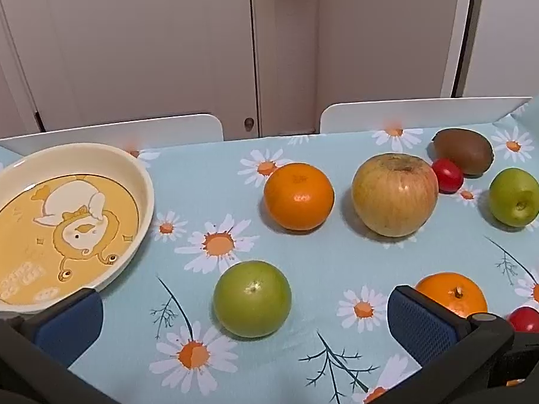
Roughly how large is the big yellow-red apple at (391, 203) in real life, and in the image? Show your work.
Real size ≈ 7.0 cm
Endpoints: (383, 236), (404, 153)
Size in the image = √((404 - 383)² + (236 - 153)²) = 86 px
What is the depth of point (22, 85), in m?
1.301
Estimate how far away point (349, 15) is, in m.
0.898
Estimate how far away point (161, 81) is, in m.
1.355
